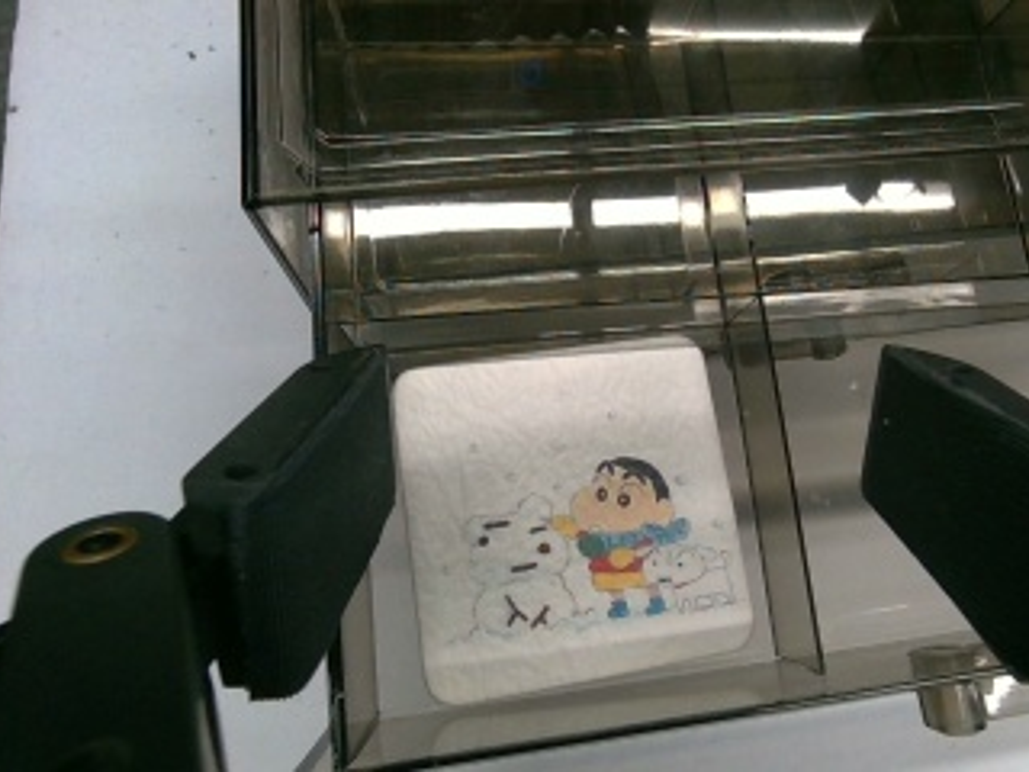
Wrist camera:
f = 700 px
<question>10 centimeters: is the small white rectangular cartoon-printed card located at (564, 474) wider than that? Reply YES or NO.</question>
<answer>NO</answer>
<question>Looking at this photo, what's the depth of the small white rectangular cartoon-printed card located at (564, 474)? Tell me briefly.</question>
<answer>It's roughly 12.2 centimeters from the lens.</answer>
